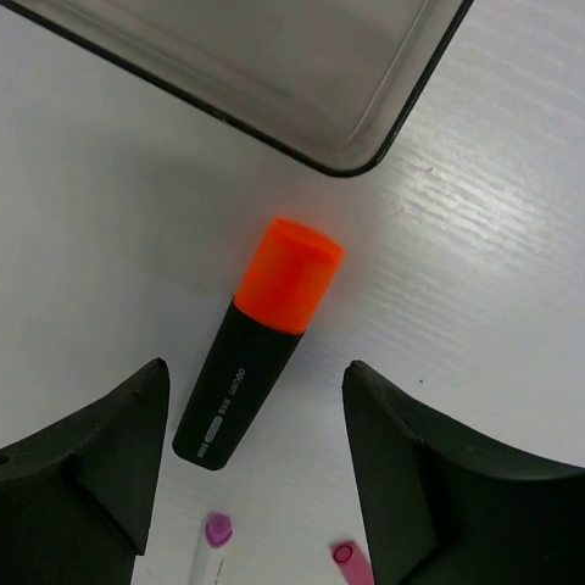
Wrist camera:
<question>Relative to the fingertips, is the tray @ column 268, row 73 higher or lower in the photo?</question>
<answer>higher</answer>
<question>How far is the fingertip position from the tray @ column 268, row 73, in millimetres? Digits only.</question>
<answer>90</answer>
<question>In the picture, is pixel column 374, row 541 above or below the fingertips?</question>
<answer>below</answer>
